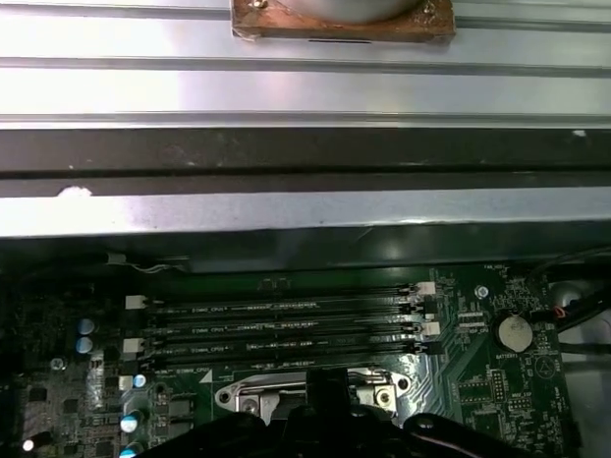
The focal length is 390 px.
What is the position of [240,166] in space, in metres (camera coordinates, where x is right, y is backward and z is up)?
(-0.011, -0.068, 0.011)

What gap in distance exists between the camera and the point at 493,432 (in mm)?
211

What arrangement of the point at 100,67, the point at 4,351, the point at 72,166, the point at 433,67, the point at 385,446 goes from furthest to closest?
the point at 433,67 → the point at 100,67 → the point at 4,351 → the point at 385,446 → the point at 72,166

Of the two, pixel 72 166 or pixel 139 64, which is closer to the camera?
pixel 72 166

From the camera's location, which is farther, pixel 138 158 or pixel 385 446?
pixel 385 446

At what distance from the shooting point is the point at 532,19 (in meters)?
0.297

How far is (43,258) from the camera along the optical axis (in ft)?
0.479

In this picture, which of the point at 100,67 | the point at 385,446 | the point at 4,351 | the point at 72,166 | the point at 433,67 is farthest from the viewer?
the point at 433,67

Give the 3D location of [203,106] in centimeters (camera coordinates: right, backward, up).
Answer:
(-6.7, -25.8, 8.1)

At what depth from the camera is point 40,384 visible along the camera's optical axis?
0.627 feet

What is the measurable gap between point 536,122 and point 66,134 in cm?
30.5

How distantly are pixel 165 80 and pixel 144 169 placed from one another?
22.3 cm

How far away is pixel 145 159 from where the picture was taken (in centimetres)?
6.6

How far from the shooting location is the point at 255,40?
27.0 centimetres

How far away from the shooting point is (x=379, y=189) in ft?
0.234

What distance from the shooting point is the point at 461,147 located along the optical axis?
0.240ft

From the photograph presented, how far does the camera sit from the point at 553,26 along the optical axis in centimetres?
29.9

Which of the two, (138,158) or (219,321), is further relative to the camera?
(219,321)

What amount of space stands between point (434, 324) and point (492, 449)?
109 millimetres

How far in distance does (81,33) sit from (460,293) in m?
0.296

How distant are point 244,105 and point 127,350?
0.546 ft

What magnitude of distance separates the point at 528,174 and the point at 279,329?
0.519 ft

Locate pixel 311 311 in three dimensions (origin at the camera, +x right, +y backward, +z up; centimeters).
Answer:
(0.4, -21.2, -4.5)
